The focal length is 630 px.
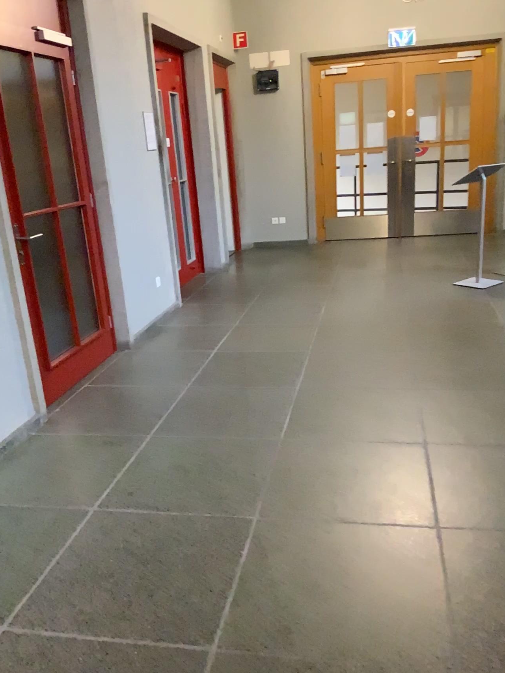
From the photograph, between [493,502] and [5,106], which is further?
[5,106]

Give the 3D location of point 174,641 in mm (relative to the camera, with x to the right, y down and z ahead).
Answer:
(-232, 909, 1878)

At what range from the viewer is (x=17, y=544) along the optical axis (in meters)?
2.41

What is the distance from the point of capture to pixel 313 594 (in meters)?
2.03

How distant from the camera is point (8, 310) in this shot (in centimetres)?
319

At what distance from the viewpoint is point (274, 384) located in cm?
381

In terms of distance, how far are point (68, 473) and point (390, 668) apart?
1.74 meters

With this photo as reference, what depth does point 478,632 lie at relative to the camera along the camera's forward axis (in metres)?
1.83

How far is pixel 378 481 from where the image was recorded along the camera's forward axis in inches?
105

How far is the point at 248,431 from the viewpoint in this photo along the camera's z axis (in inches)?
126

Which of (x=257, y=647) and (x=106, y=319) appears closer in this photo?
(x=257, y=647)

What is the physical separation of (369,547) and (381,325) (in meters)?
2.71

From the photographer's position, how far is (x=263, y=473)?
280 cm

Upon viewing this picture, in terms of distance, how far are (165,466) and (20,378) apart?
961 millimetres

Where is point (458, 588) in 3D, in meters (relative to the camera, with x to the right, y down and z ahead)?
(0.66, 0.81, 2.01)

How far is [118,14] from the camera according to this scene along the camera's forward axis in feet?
15.0

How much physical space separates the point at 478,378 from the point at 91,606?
2.54m

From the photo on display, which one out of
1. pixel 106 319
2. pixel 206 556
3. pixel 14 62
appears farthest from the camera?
pixel 106 319

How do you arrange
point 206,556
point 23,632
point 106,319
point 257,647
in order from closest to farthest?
point 257,647 < point 23,632 < point 206,556 < point 106,319

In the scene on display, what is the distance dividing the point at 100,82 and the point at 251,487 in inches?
122

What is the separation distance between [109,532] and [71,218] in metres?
2.26

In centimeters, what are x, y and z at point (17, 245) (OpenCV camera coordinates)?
(-121, -47, 324)
